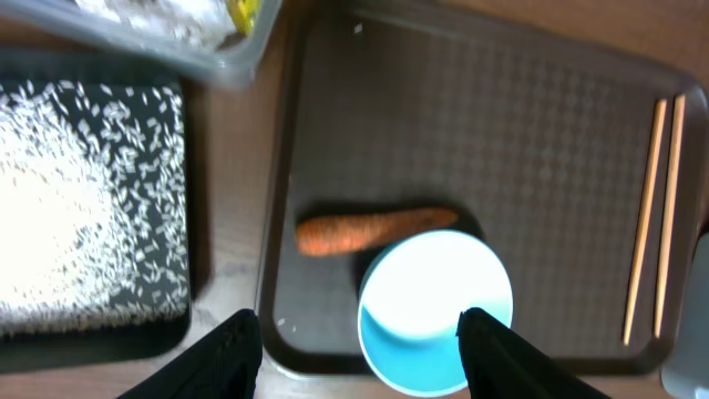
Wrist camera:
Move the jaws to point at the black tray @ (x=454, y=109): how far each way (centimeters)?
right 8.2 cm, up 0.8 cm
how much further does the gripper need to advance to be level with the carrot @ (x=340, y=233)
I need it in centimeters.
15.1 cm
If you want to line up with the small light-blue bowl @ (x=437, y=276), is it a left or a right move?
right
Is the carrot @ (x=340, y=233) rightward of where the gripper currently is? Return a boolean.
false
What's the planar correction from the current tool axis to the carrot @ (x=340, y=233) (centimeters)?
left 1.2 cm, down 6.3 cm
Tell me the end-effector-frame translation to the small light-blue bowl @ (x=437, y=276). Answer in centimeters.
right 6.8 cm, down 12.0 cm, forward 17.6 cm
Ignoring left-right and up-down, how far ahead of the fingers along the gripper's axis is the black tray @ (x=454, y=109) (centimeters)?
23.6 cm
